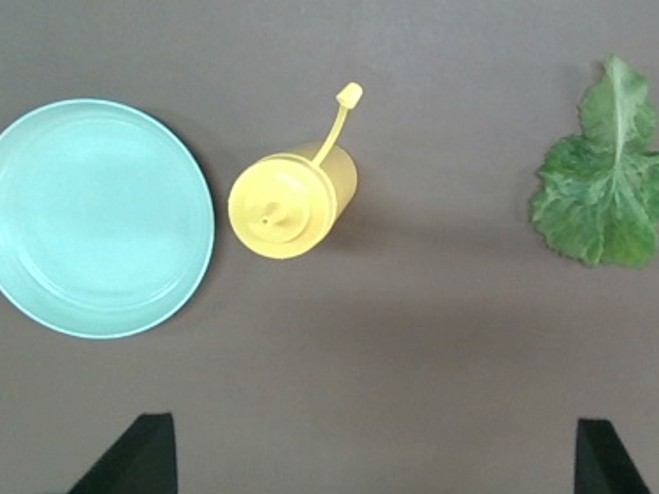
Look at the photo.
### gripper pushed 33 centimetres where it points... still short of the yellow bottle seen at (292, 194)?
no

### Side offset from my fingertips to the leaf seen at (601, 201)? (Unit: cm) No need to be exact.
right: 16 centimetres

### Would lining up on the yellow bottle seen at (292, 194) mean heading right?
no

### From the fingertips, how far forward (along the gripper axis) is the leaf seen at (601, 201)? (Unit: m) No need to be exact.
0.40 metres

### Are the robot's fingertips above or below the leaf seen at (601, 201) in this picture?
below

